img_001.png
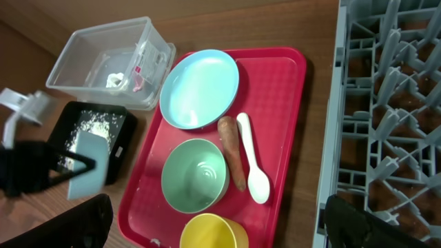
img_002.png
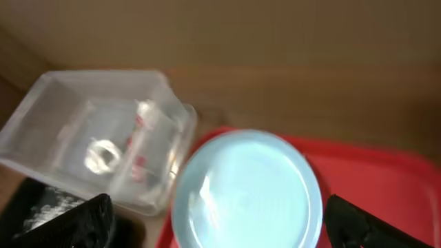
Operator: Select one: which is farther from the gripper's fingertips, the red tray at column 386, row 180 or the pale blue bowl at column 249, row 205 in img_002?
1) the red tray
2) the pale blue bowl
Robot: 1
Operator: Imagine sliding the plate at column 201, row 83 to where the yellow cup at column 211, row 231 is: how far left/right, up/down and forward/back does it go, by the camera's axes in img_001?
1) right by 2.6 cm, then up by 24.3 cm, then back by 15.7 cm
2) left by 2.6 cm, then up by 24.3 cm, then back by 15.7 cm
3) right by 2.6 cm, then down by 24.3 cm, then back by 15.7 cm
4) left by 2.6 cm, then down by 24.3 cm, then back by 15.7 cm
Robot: 3
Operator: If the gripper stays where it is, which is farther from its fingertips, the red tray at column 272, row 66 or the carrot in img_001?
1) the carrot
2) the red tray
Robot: 2
